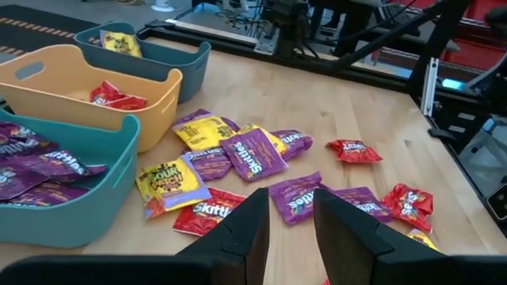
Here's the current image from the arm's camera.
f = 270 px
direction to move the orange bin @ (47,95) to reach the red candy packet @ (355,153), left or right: right
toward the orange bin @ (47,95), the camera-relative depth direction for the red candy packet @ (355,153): closer
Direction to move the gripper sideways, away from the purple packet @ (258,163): right.
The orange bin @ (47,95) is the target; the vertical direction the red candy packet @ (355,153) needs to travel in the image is up.
